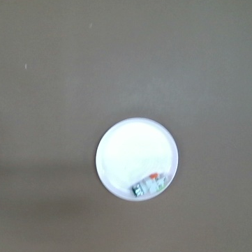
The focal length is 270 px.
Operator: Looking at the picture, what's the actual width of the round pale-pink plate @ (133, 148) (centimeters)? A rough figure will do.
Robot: About 19 cm, judging by the image.
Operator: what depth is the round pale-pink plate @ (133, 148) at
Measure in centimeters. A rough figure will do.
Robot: 62 cm or so.
